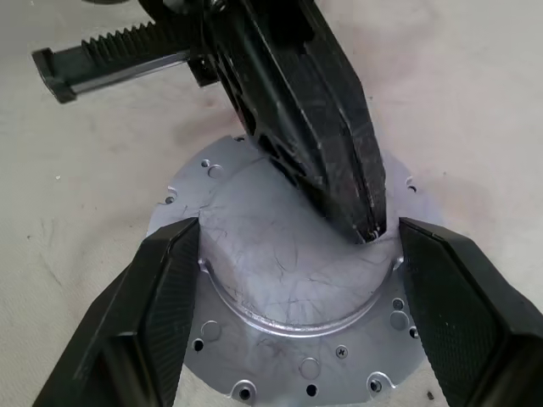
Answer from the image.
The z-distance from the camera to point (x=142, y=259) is 0.072 m.
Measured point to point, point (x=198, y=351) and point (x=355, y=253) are 0.051 m apart.
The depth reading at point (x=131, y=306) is 0.061 m.
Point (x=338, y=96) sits 0.082 m from the camera.
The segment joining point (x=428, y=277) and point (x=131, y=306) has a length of 0.067 m.
